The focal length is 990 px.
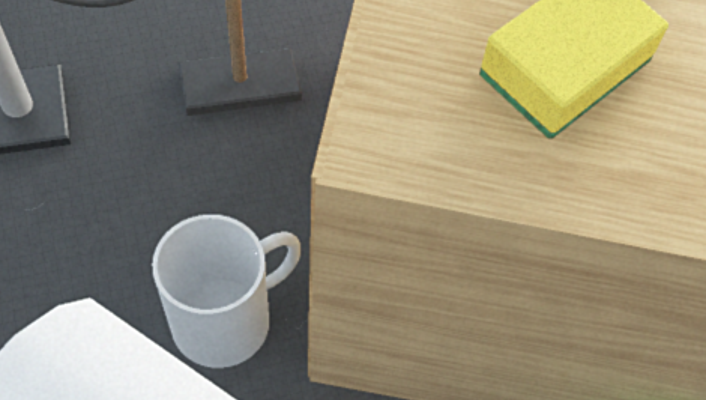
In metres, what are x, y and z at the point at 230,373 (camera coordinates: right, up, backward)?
(-0.099, -0.141, -0.807)

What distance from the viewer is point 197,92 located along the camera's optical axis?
3.021ft

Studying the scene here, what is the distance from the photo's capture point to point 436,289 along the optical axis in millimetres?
612

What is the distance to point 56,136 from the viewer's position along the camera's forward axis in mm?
891

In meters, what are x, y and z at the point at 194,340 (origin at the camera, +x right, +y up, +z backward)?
(-0.121, -0.107, -0.762)

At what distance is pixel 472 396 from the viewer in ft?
2.522

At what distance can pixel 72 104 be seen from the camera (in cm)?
92.5

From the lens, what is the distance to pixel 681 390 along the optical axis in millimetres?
679

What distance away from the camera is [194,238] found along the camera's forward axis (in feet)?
2.521

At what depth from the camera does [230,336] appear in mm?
755

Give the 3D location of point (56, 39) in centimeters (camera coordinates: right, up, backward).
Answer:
(-27.5, 14.8, -95.9)

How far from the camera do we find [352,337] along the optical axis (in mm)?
707
